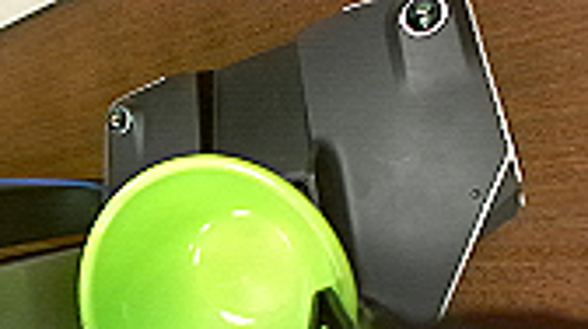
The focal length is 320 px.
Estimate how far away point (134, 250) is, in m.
0.151
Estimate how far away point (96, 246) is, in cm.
14.3
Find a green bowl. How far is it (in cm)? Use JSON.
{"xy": [215, 250], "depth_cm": 16.5}
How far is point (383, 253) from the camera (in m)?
0.376
